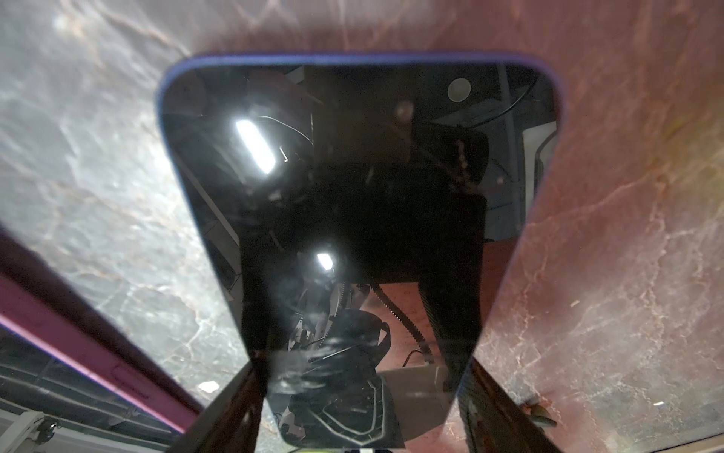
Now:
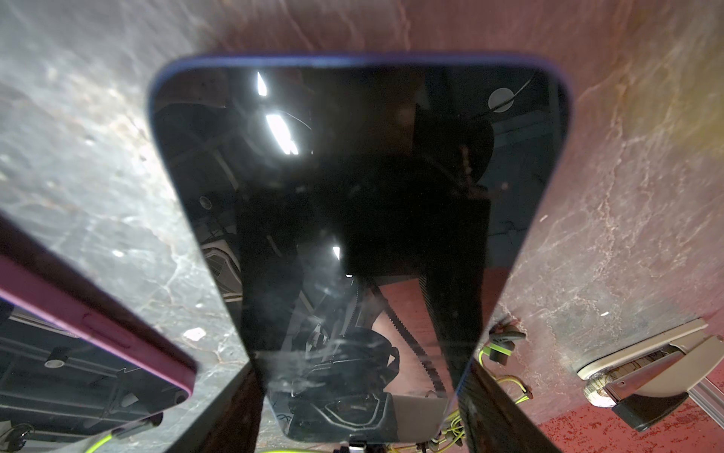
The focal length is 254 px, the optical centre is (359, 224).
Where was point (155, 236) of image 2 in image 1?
[183, 302]
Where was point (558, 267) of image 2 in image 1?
[595, 351]
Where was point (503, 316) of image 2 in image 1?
[530, 396]
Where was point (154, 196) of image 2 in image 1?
[186, 271]
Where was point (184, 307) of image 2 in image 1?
[202, 362]
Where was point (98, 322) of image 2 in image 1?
[125, 373]
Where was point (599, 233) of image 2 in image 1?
[644, 320]
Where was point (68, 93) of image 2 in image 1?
[127, 193]
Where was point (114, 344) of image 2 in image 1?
[135, 394]
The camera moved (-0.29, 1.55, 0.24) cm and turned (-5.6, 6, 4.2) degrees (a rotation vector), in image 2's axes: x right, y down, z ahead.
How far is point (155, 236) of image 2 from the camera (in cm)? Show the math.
Same point in image 1: (183, 302)
Lens distortion: small
Without the rotation = (183, 302) rotated by (5.6, -6, -4.2) degrees = (152, 295)
Parallax in y = 295 − 236 = 59 px
Pixels from centre = 295 − 224 = 71 px
Depth = (focal length × move down − pixels from centre × move ahead) ÷ parallax = (254 × 1.55 − 71 × 0.24) ÷ 59 = (393.7 − 17.04) ÷ 59 = 376.66 ÷ 59 = 6.4 cm
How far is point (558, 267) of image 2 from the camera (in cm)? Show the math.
Same point in image 1: (595, 351)
Lens distortion: small, but non-square pixels can throw off triangulation
Estimated depth ≈ 13.8 cm
